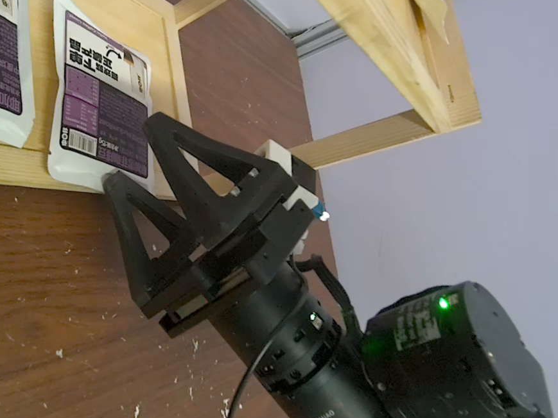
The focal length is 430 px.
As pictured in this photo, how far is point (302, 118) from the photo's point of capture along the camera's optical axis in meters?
0.732

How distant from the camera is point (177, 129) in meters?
0.228

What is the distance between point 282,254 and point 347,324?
0.068 metres

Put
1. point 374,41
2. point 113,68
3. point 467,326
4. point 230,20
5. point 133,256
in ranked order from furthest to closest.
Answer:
point 230,20
point 113,68
point 133,256
point 467,326
point 374,41

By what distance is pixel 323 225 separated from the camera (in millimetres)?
732

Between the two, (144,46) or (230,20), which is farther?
(230,20)

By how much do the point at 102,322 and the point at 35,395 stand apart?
6.3 centimetres

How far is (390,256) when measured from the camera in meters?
0.759

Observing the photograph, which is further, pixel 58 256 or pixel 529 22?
pixel 529 22

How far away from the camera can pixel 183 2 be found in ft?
1.283

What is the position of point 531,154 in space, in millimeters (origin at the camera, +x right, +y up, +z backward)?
(325, 73, -704)

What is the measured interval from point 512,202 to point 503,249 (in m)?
0.063

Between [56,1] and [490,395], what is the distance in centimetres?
30.6

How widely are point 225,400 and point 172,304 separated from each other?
19.3 cm

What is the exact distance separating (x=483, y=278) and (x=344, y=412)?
1.767ft

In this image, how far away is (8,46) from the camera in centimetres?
20.9

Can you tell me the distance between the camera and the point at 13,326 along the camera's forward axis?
8.76 inches

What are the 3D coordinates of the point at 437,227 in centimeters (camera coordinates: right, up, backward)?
(22.1, -2.4, -73.9)

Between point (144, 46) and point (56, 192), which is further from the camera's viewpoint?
point (144, 46)

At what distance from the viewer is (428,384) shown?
21.5cm

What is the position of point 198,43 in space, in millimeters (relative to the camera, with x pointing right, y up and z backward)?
(-91, 173, -474)

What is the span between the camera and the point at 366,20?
13.0 cm

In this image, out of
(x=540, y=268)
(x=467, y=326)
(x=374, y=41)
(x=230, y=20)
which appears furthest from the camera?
(x=540, y=268)
